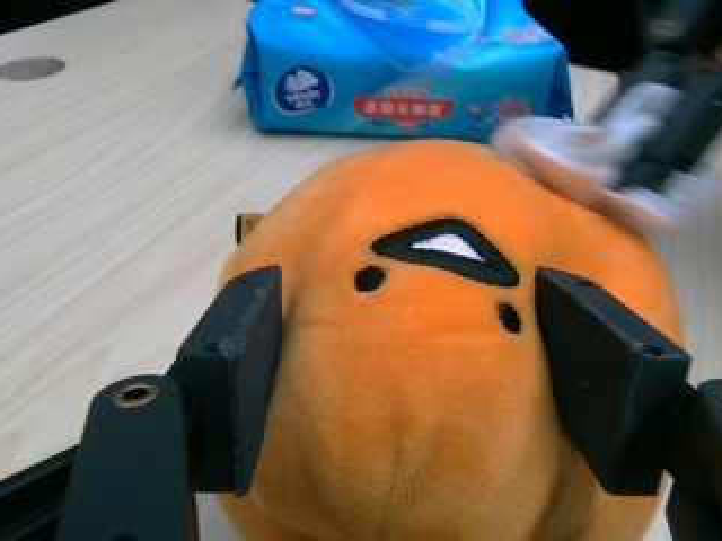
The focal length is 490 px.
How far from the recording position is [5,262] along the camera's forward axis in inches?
8.63

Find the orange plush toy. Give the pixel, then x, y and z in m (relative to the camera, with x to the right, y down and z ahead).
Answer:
[438,339], at (0.013, 0.011, 0.081)

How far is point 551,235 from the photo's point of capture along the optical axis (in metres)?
0.099

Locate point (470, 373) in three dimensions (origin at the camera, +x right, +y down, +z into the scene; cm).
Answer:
(1.8, 1.7, 8.0)

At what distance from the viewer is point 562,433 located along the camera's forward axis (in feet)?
0.273

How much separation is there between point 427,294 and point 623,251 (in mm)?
50

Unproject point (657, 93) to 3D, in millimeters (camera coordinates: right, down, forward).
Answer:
(78, -46, 127)

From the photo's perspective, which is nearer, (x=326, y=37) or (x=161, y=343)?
(x=161, y=343)

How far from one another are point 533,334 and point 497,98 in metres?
0.243

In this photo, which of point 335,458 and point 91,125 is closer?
point 335,458

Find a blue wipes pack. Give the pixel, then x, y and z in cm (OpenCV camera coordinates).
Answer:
(404, 68), at (2.5, -11.7, 28.1)

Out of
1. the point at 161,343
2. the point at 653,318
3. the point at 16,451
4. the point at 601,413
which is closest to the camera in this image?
the point at 601,413

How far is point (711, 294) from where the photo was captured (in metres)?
0.226

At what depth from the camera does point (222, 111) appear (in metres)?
0.336

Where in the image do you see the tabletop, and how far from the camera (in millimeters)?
(30,226), 238 millimeters

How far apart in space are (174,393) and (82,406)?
13.1 centimetres

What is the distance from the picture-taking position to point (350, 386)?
8.0 cm

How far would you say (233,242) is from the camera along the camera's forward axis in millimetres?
236

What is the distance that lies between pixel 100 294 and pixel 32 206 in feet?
0.275

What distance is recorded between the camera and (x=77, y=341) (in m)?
0.190
